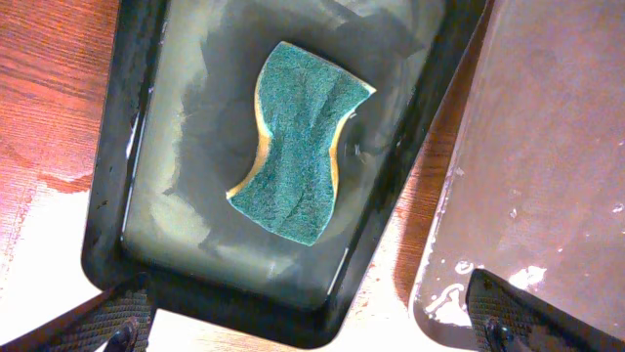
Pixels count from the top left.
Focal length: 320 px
if the hand moves 17 cm straight ahead, does it still fall short of the teal-and-yellow sponge
[1] No
[2] Yes
[1]
How far are the tips of the gripper jaws from the green basin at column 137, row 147?
[1] 19 cm
[2] 4 cm
[3] 9 cm
[1]
Which way should I jog the tool to line it up with the teal-and-yellow sponge, left or right?
[1] left
[2] right
[1]
